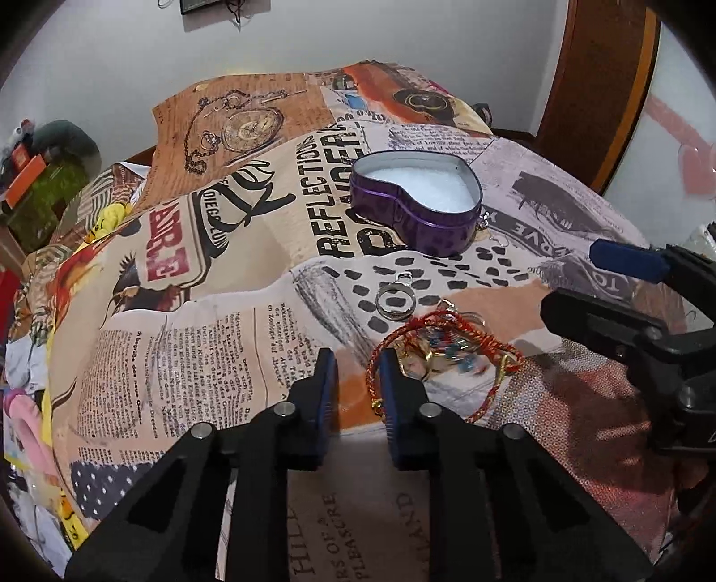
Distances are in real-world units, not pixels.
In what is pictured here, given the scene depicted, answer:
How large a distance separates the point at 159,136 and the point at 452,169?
2.108ft

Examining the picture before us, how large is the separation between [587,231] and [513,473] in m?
0.257

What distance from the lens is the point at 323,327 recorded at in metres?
0.132

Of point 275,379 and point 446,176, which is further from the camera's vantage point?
point 446,176

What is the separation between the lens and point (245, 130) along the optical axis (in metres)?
0.449

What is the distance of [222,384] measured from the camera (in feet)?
0.413

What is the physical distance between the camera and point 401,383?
94 mm

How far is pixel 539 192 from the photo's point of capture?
23.1 cm

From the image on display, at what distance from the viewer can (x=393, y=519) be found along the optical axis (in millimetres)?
72

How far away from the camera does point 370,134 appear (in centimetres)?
28.5

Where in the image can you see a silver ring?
(395, 302)

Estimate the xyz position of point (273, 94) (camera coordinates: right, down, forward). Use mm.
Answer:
(-187, -428, 475)

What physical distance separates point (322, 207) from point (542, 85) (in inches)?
89.94

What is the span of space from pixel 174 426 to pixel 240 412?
0.045 meters

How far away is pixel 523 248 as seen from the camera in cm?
18.0

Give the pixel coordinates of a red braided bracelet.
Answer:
(448, 321)

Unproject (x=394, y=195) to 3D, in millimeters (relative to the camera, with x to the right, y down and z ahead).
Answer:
(24, -62, 177)

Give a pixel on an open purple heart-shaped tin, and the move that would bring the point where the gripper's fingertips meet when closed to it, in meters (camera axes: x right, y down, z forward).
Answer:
(416,228), offset (0.038, -0.073, 0.041)

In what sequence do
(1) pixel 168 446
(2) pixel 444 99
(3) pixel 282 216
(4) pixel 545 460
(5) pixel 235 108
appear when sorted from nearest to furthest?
(4) pixel 545 460 < (1) pixel 168 446 < (3) pixel 282 216 < (5) pixel 235 108 < (2) pixel 444 99

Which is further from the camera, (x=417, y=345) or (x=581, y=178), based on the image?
(x=581, y=178)
